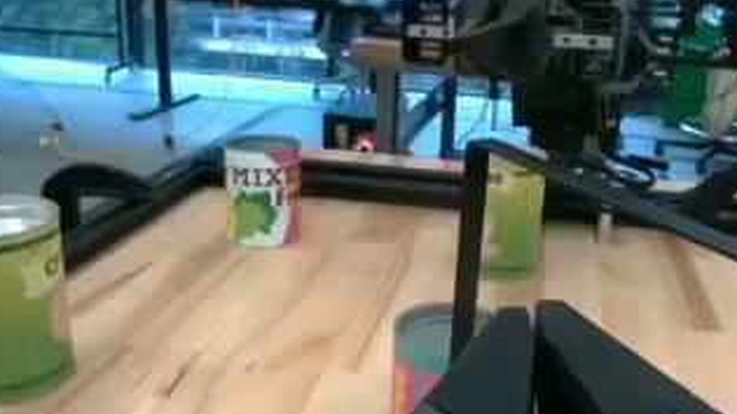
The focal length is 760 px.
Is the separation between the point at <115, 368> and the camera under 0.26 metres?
no
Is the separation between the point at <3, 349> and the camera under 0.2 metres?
no
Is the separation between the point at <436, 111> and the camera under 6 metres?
yes
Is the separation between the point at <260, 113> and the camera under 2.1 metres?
no
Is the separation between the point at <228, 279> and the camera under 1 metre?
yes
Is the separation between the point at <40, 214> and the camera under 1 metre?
yes
